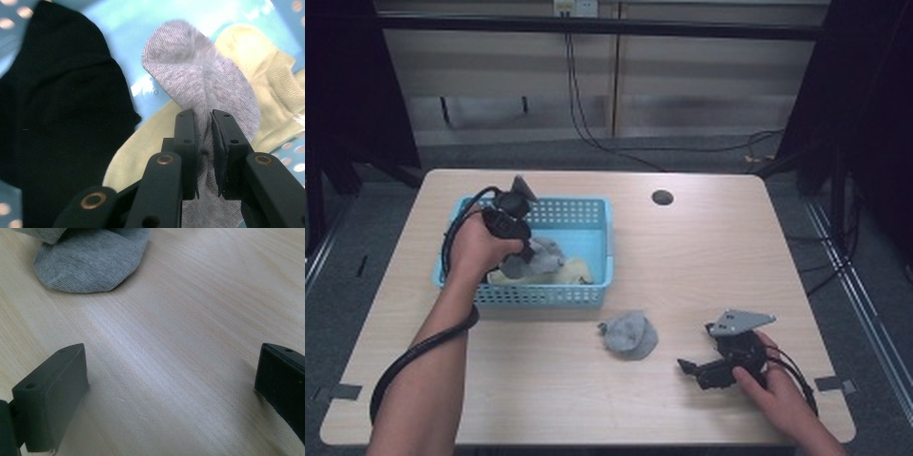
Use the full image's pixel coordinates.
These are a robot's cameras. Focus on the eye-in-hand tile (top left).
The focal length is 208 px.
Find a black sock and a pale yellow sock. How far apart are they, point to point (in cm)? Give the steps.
Black sock: at (52, 114), depth: about 14.9 cm
Pale yellow sock: at (286, 89), depth: about 16.3 cm
Difference in the image plane: about 17.7 cm
Depth difference = 16.3 - 14.9 = 1.4 cm
Total distance = sqrt(difference in the image plane^2 + depth difference^2) = sqrt(17.7^2 + 1.4^2) = 17.8 cm
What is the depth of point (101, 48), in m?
0.159
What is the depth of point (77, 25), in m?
0.156
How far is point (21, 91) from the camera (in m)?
0.149
